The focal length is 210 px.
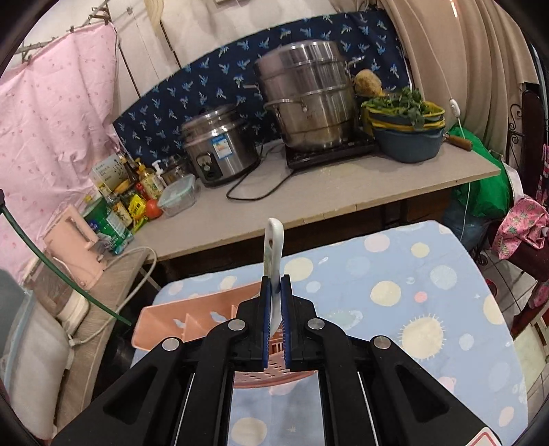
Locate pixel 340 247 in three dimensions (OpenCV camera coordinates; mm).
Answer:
(119, 32, 381)

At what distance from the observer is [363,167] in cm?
52.1

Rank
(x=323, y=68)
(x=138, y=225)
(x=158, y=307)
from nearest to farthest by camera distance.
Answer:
1. (x=158, y=307)
2. (x=323, y=68)
3. (x=138, y=225)

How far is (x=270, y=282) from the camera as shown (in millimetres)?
114

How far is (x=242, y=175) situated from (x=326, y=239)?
37.7cm

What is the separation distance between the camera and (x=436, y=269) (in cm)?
26.6

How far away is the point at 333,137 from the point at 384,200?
25.2cm

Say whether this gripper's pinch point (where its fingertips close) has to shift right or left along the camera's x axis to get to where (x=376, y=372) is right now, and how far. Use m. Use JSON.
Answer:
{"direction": "right", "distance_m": 0.031}

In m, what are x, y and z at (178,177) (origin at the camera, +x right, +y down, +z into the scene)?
(-0.429, -0.235, 0.847)

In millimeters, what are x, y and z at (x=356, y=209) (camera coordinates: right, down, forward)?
(168, -45, 421)

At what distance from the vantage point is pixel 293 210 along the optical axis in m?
0.473

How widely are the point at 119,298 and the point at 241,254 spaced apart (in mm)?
362

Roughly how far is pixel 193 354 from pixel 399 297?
29.4cm

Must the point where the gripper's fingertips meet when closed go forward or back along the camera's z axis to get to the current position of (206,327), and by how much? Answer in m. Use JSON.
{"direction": "forward", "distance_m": 0.104}

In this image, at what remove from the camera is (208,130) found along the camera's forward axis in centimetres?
61.5

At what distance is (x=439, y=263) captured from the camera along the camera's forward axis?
27.2cm

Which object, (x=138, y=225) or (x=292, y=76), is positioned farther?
(x=138, y=225)

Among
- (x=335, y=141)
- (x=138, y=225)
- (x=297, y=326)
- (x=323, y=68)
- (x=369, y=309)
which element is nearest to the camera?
(x=297, y=326)

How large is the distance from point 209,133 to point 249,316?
0.669 m

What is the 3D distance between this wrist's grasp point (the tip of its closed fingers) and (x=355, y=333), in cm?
19.2

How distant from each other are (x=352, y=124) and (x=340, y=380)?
645 mm

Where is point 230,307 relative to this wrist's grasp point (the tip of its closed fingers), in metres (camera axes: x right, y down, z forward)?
(-0.051, 0.047, 0.088)

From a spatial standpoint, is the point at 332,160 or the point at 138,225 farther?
the point at 138,225

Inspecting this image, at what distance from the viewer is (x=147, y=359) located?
0.051 meters

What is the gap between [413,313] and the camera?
0.234 metres

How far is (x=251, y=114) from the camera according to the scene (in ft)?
2.753
